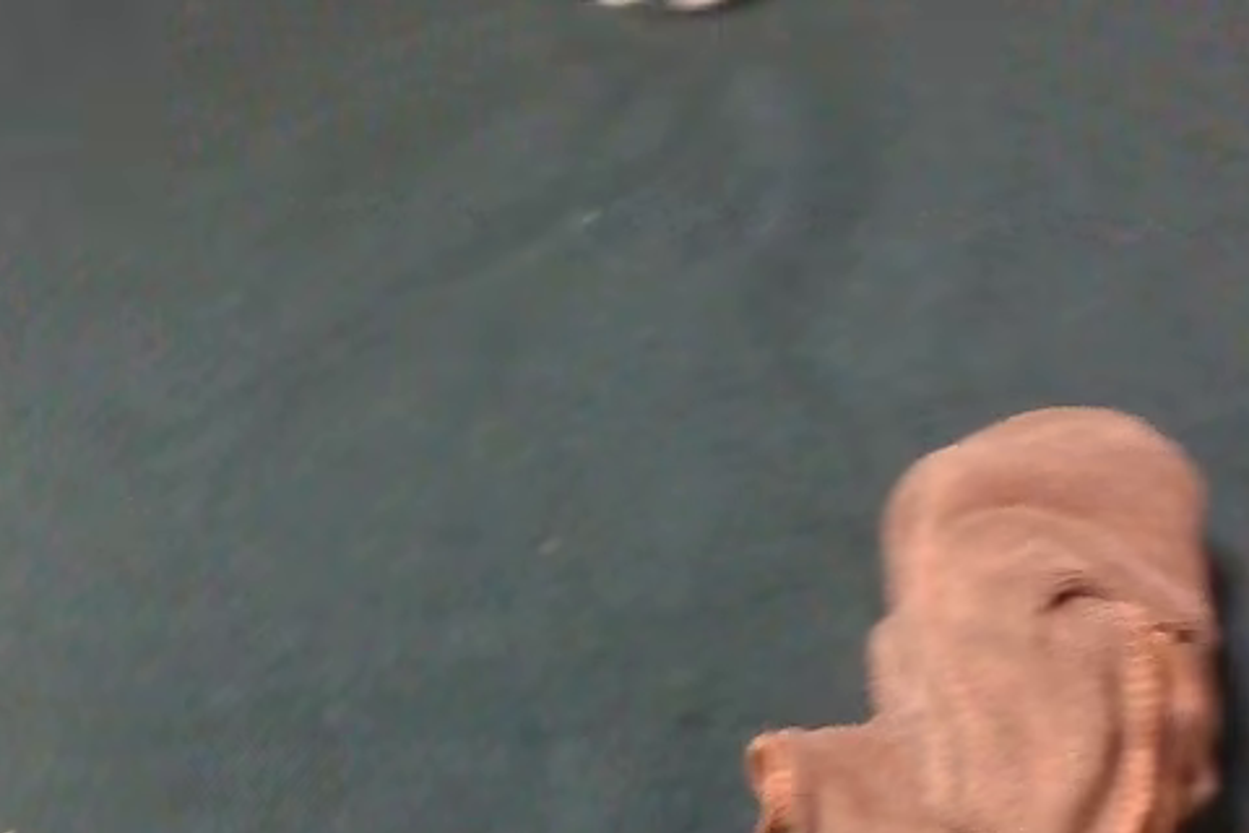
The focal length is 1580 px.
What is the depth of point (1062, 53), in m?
0.489
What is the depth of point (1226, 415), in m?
0.433
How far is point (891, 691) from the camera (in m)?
0.366
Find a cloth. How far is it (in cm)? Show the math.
Pixel: (1034, 753)
Edge pixels: (888, 603), (1214, 787)
Span in pixels = √((1214 − 888)² + (787 − 603)²) = 374 px
True span ≈ 8.3 cm
Depth = focal length × true span / span in pixels = 1580 × 8.3 / 374 = 35.1 cm
